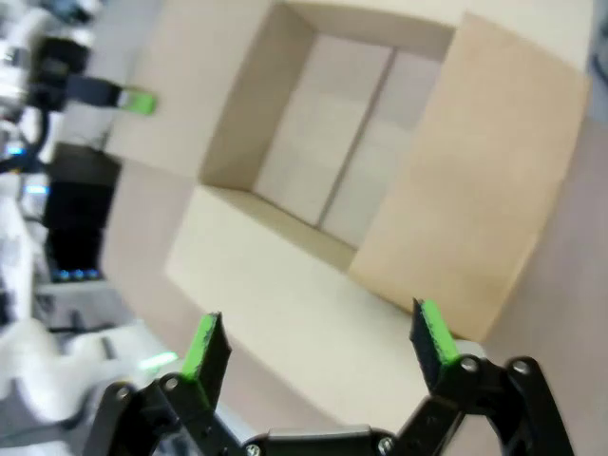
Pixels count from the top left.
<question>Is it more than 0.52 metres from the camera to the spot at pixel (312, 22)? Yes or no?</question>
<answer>No</answer>
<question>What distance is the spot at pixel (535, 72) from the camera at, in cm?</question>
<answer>17.4 centimetres</answer>
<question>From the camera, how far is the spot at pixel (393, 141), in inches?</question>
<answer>13.0 inches</answer>
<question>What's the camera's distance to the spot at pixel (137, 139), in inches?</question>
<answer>14.0 inches</answer>
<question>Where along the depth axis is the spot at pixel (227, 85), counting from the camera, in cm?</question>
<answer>32.2 centimetres</answer>
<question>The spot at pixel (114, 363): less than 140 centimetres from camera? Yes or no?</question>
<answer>Yes</answer>
